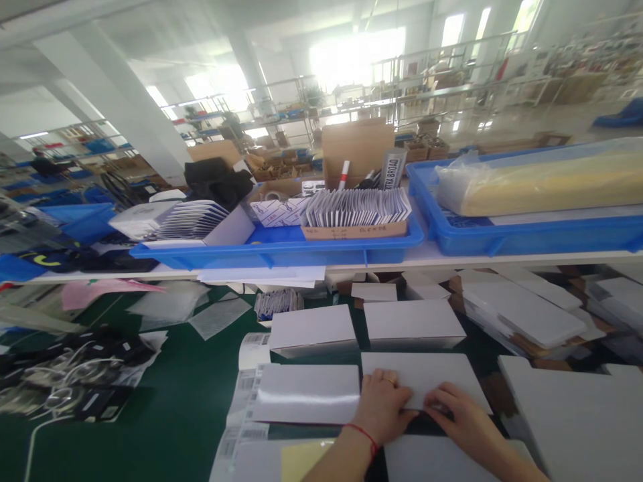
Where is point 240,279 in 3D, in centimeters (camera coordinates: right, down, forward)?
(-12.8, 8.0, 33.6)

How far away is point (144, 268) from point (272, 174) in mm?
3710

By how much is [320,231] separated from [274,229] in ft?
0.717

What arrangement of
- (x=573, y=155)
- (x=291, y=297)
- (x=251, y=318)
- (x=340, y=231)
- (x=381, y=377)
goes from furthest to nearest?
(x=251, y=318) → (x=291, y=297) → (x=381, y=377) → (x=573, y=155) → (x=340, y=231)

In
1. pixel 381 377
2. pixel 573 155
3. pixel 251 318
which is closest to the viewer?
pixel 573 155

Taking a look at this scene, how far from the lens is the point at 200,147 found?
0.456 meters

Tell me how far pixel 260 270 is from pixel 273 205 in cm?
16.3

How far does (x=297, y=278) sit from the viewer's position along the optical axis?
1.053 ft

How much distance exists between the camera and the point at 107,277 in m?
0.469

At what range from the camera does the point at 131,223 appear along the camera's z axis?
1.492 feet

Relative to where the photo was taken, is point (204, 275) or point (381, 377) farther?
point (381, 377)

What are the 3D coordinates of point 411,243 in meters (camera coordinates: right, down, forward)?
(0.105, 0.004, 0.247)

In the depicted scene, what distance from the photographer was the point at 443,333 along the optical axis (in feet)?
1.619

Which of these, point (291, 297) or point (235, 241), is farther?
point (291, 297)

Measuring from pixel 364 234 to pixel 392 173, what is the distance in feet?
0.397

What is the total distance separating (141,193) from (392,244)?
187.6 centimetres

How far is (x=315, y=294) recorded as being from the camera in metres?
0.804

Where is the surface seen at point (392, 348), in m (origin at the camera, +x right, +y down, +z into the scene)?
(0.200, 0.401, 0.587)

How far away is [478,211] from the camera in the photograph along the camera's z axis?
0.316 meters

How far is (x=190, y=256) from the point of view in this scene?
1.086ft

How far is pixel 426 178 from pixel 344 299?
591mm

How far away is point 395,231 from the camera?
0.824ft
